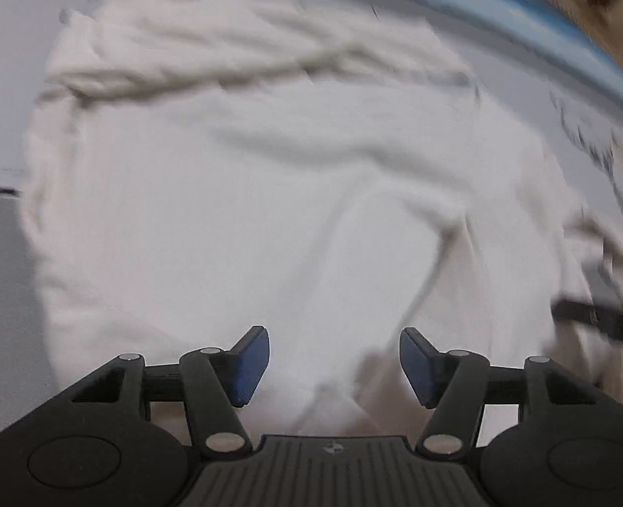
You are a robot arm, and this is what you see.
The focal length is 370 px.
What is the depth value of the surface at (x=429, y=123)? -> 29.1 centimeters.
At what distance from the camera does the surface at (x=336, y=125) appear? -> 25.6 centimeters.
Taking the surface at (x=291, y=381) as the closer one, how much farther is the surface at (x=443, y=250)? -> 6.0 centimeters.
